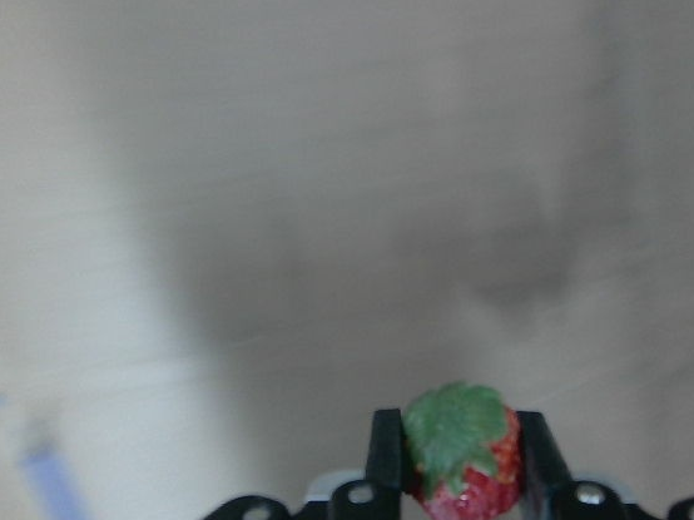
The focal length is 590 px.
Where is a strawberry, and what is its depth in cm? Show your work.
Position in the image: (461, 429)
Edges: (410, 454), (519, 454)
Size in pixels = 519 − 410 = 109 px
True size ≈ 2.6 cm
Distance = focal length × true size / size in pixels = 590 × 2.6 / 109 = 14.1 cm
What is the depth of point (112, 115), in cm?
16.9
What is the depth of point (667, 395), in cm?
20.3
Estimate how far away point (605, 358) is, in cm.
19.8
